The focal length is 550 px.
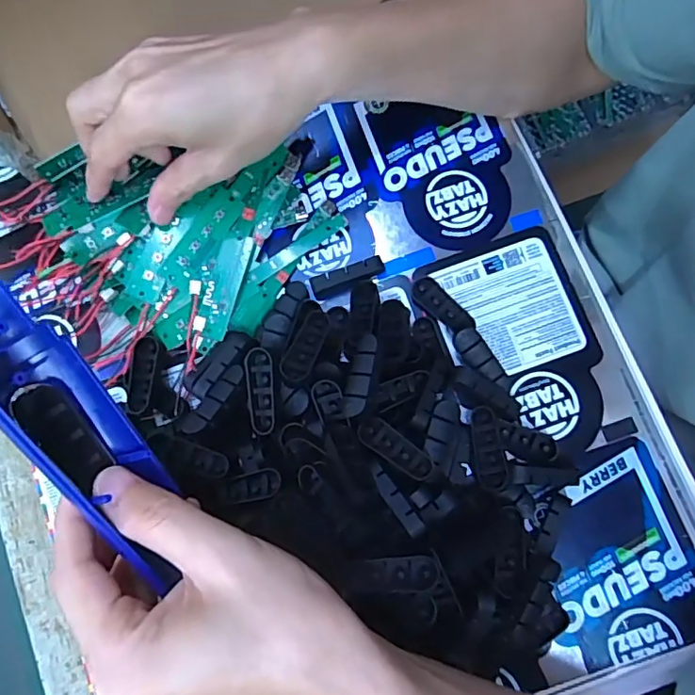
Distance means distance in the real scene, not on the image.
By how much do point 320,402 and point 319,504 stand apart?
6.0 centimetres

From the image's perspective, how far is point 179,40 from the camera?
0.28 meters

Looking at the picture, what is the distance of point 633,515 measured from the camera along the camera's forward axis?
33.0 cm

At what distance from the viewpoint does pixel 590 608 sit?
0.32 m

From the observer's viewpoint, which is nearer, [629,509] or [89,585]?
[89,585]

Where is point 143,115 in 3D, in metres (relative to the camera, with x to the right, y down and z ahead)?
(-0.101, -0.115, 0.271)

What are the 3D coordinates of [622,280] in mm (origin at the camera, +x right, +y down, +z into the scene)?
(241, -59, 482)

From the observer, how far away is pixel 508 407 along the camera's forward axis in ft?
1.08

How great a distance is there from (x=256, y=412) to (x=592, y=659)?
242 mm

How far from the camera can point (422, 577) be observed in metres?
0.27

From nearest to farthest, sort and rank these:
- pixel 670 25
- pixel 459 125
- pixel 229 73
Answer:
pixel 229 73 < pixel 670 25 < pixel 459 125

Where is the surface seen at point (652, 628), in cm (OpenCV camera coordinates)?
(17.6, 16.2, 31.8)

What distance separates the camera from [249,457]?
0.32 metres

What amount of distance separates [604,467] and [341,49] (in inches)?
11.11

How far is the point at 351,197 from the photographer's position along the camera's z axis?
37.1 centimetres

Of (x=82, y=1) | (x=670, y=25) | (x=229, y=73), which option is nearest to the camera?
(x=229, y=73)

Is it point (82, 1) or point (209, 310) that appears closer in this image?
point (209, 310)

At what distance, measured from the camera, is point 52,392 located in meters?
0.22

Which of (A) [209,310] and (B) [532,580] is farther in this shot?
(A) [209,310]

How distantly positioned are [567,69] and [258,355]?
272 mm

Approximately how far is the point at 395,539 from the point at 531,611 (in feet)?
0.28

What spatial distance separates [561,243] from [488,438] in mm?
141

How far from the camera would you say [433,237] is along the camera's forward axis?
364mm
